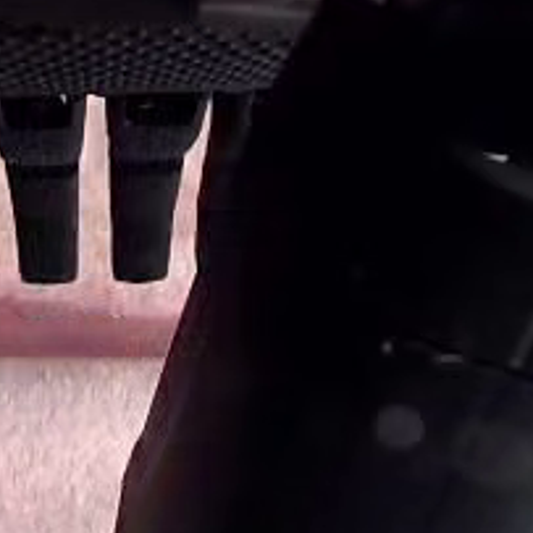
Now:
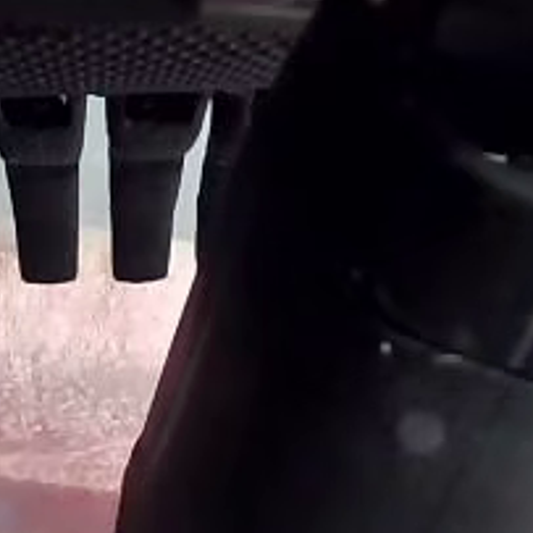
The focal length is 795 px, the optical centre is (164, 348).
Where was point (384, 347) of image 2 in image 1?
on the gripper
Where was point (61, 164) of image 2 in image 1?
on the gripper
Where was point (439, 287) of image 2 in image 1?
on the gripper
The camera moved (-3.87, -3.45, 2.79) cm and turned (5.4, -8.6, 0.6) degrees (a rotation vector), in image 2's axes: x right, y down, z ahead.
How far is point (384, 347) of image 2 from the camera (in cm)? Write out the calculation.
Same point in image 1: it moves with the camera, so can't triangulate
Depth by eye ~ 4.3 cm
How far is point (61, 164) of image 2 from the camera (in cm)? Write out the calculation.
Same point in image 1: it moves with the camera, so can't triangulate
Depth by eye ~ 14.8 cm
